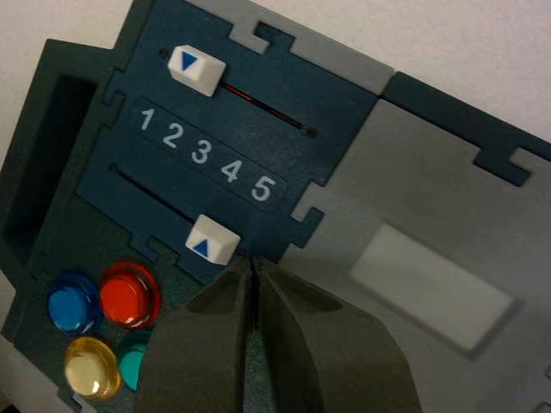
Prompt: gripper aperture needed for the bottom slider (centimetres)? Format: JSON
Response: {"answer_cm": 1.9}

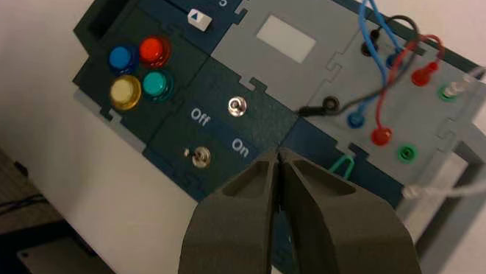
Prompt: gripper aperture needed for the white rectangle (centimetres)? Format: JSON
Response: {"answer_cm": 2.4}

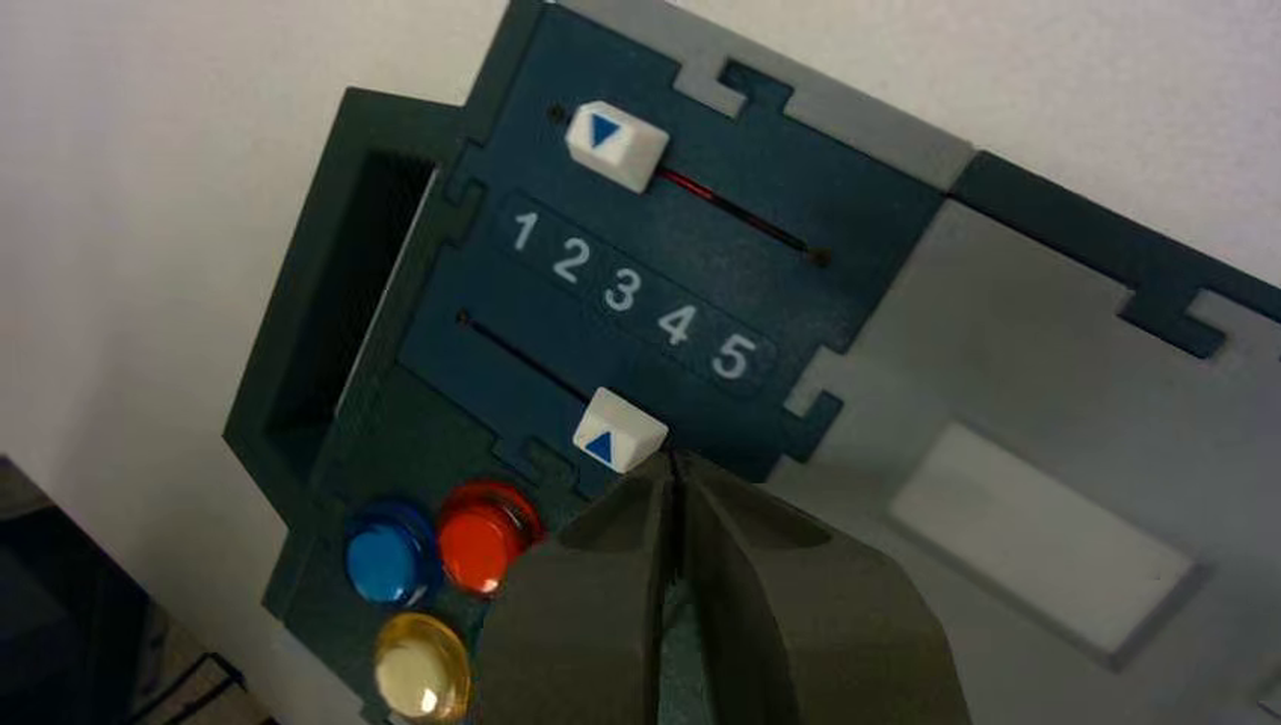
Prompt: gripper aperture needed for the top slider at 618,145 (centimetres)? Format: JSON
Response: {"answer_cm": 1.3}

